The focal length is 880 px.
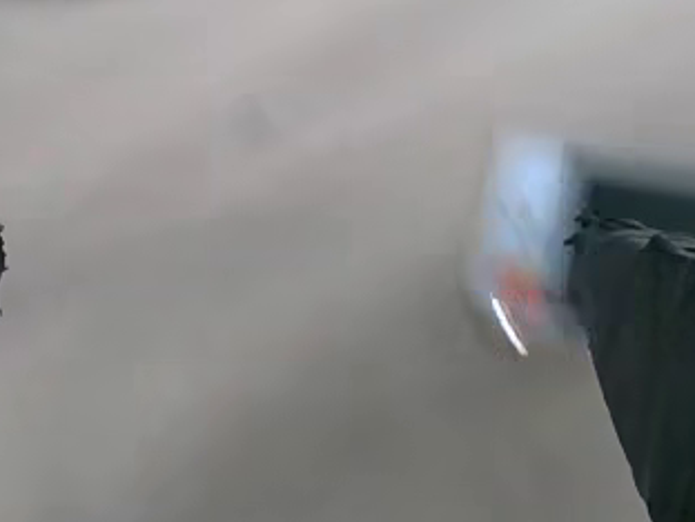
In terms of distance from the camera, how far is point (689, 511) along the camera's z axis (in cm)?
8.7

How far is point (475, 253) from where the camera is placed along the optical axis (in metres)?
0.211

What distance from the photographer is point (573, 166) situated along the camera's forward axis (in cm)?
22.8

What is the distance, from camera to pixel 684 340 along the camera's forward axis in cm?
8.6

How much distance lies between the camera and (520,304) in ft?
0.655

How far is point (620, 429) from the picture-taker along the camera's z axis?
0.099 meters

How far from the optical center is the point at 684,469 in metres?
0.087

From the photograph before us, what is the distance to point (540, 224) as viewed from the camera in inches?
8.50
